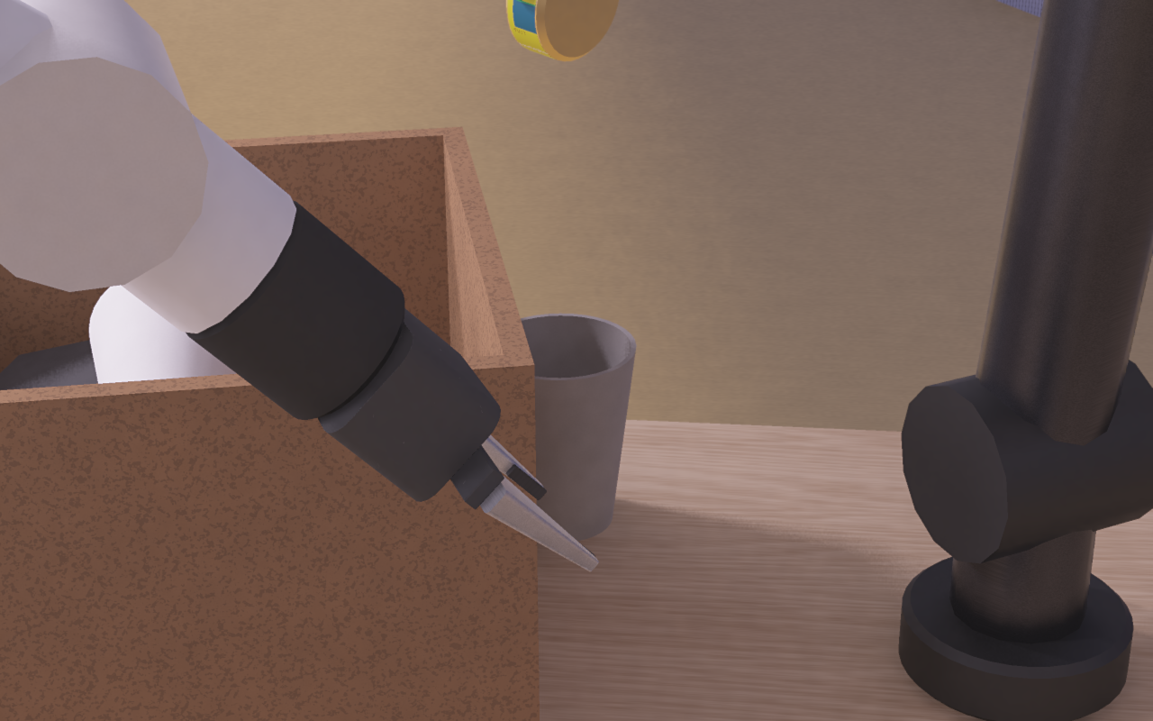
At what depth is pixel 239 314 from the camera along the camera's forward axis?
26.34 inches

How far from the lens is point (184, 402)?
868mm

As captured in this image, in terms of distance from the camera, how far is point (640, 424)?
1302 mm

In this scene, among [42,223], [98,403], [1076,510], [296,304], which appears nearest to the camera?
[42,223]

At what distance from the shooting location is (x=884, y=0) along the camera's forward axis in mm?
4439

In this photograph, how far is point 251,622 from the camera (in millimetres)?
921

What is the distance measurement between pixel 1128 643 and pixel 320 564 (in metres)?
0.407

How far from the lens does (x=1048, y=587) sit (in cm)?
100.9

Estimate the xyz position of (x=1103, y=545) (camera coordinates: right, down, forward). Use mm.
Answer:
(298, 105, 1171)

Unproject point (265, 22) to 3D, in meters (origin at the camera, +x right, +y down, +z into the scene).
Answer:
(-0.648, -0.702, 4.312)

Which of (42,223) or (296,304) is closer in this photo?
(42,223)

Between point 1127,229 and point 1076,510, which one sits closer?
point 1127,229

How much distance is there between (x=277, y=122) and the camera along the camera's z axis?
3.770 metres

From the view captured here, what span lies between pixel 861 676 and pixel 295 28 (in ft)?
11.178

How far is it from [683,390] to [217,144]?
2.162 meters

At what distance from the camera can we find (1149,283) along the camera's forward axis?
3.118 metres

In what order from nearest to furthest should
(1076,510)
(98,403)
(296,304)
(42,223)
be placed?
(42,223) < (296,304) < (98,403) < (1076,510)

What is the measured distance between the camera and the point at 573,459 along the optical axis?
114.5cm

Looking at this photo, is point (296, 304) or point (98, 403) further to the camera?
point (98, 403)

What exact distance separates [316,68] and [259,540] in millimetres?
3231

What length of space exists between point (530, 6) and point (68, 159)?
0.784 m

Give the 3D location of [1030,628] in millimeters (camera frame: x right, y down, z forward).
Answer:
(223, 132, 1018)

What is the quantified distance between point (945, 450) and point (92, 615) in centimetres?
40.5
